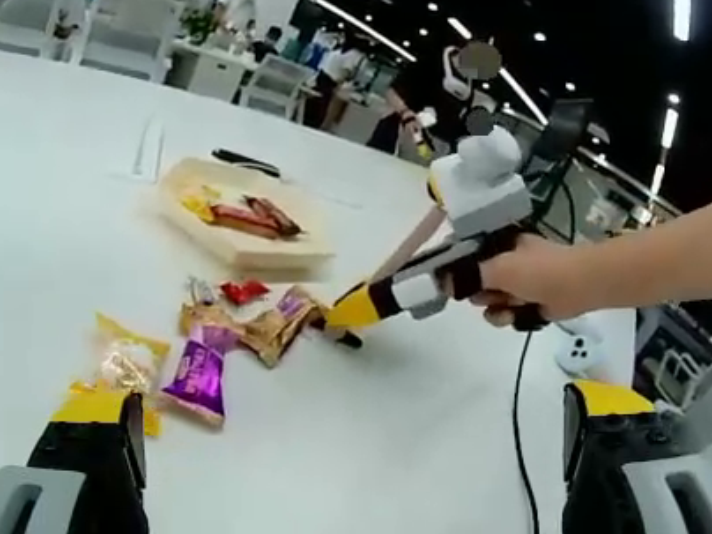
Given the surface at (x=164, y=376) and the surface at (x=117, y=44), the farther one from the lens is the surface at (x=117, y=44).
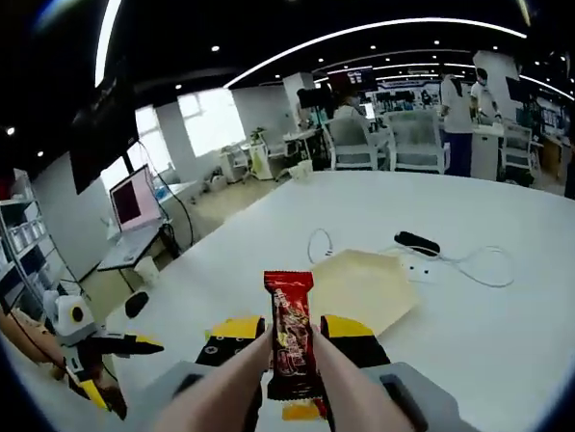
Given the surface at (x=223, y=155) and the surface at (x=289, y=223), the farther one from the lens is the surface at (x=223, y=155).
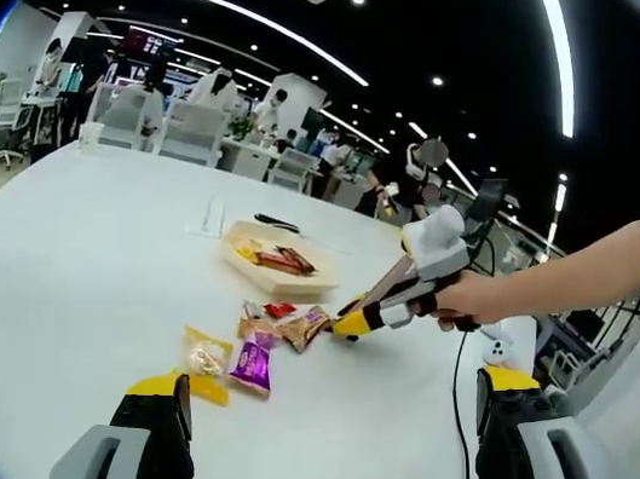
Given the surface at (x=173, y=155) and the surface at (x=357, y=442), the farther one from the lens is the surface at (x=173, y=155).
